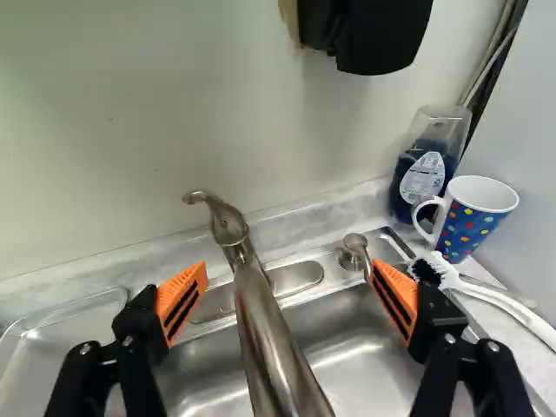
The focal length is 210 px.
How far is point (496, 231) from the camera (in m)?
0.34
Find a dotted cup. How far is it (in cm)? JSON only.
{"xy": [473, 228], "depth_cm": 30.8}
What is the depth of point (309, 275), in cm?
39.5
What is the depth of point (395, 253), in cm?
41.7
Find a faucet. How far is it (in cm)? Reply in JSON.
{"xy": [267, 343], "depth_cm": 14.1}
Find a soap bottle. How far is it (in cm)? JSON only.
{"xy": [418, 175], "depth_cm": 35.6}
